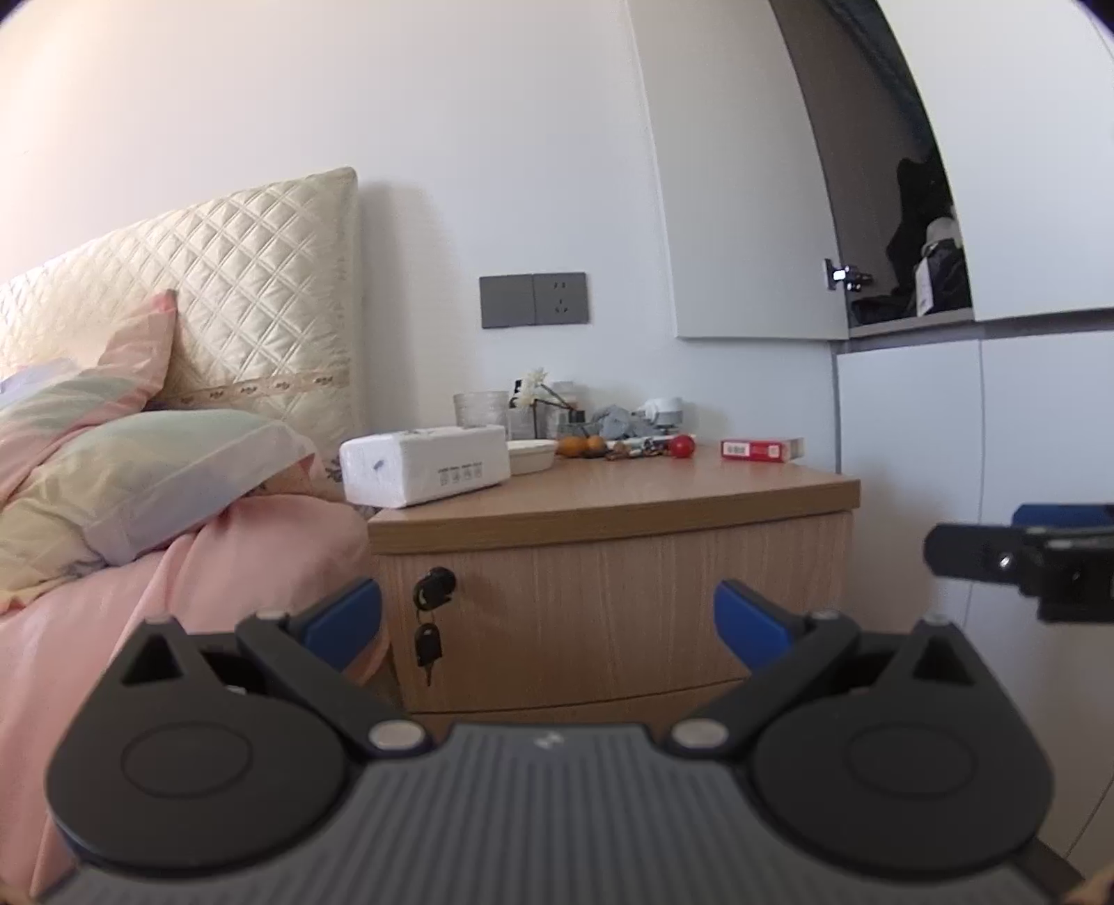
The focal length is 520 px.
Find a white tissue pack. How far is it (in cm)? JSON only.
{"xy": [400, 469], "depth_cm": 39.1}
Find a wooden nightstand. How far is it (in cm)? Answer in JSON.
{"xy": [585, 570], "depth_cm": 37.9}
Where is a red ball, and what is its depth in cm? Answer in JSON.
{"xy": [682, 444], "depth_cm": 61.1}
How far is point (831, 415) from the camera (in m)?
0.87
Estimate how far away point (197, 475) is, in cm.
36.9
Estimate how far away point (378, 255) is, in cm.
75.9
